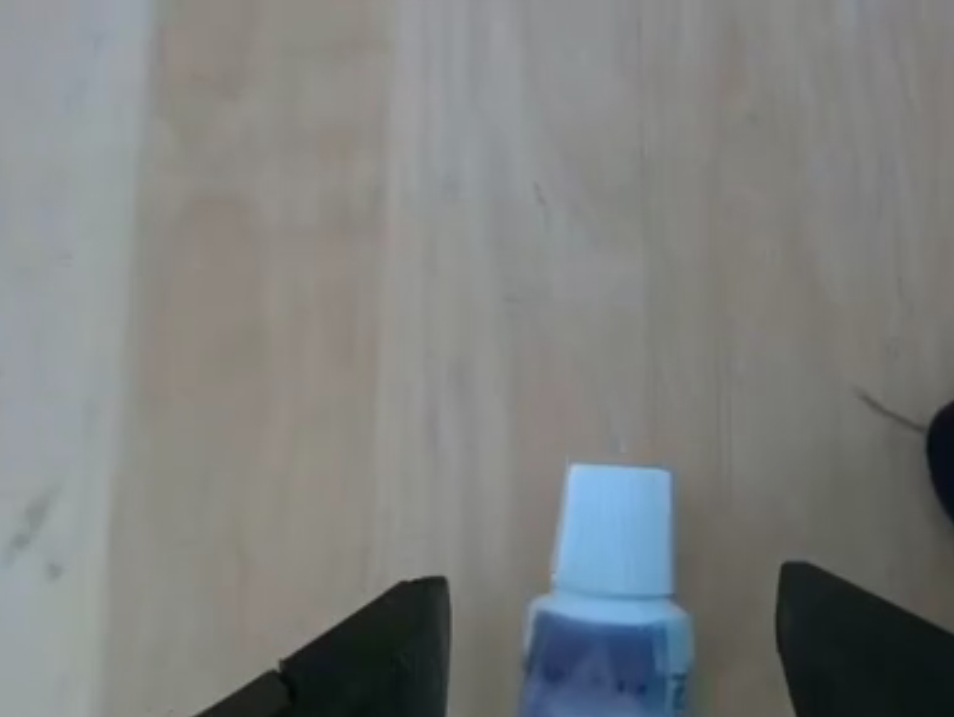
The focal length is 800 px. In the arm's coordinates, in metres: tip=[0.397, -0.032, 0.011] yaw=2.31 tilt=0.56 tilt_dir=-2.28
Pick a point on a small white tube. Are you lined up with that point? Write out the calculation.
Small white tube: pixel (606, 668)
Going straight down, the gripper lands at: (609, 593)
Error right in the picture ≈ -0.001 m
Error up in the picture ≈ -0.010 m
Picture right, in the arm's axes = (cos(yaw), sin(yaw)) = (cos(2.31), sin(2.31)) = (-0.674, 0.739)
Picture up, in the arm's axes = (-sin(yaw), cos(yaw)) = (-0.739, -0.674)
Move = error right × picture right + error up × picture up = -0.001 × (-0.674, 0.739) + (-0.010) × (-0.739, -0.674) = (0.008, 0.006) m
Goal = tip + move = (0.397, -0.032) + (0.008, 0.006) = (0.405, -0.026) m
Length of the move = √(0.008² + 0.006²) = 0.010 m
Lined up (within 0.02 m)? 0.010 < 0.02, so yes
